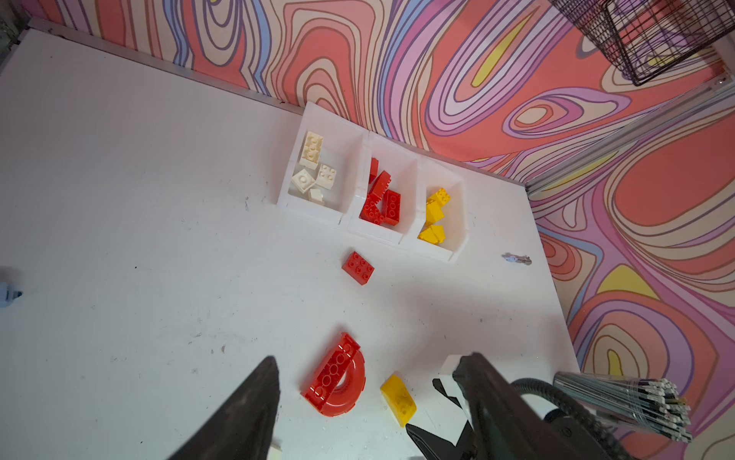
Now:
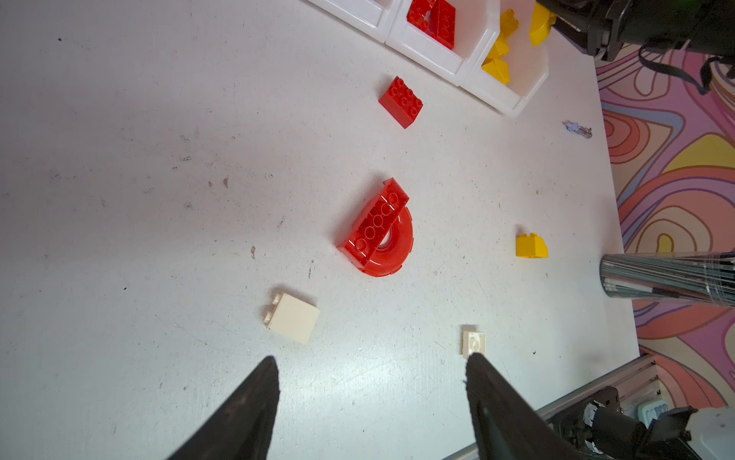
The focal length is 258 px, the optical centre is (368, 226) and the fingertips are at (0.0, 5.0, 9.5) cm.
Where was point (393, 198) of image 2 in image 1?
[348, 348]
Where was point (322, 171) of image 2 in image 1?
[295, 329]
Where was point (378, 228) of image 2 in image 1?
[333, 375]
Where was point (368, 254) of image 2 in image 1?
[326, 398]
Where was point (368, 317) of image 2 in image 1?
[324, 455]
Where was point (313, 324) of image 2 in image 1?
out of view
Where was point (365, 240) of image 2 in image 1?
[322, 388]
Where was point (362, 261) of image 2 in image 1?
[319, 405]
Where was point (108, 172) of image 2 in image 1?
[145, 352]
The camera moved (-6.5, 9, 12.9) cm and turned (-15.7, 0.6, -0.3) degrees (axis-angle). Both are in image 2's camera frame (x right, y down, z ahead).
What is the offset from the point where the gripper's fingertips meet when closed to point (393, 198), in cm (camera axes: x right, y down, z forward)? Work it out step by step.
In image 1: (348, 348)
Lens distortion: small, but non-square pixels can throw off triangulation
Depth ≈ 29.4 cm
Right of the camera ≈ 2.9 cm
Down from the camera ≈ -2.9 cm
From the fingertips = (right, down, depth) - fingertips = (2.9, -2.9, 29.4) - (0.0, 5.0, 9.5) = (2.9, -7.9, 19.9) cm
Between the fingers? no
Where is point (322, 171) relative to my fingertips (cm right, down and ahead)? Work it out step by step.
In image 1: (295, 329)
Lens distortion: small, but non-square pixels can throw off triangulation
Depth ≈ 27.8 cm
Right of the camera ≈ -4.9 cm
Down from the camera ≈ -5.5 cm
From the fingertips = (right, down, depth) - fingertips = (-4.9, -5.5, 27.8) - (0.0, 5.0, 9.5) = (-4.9, -10.5, 18.3) cm
Between the fingers? no
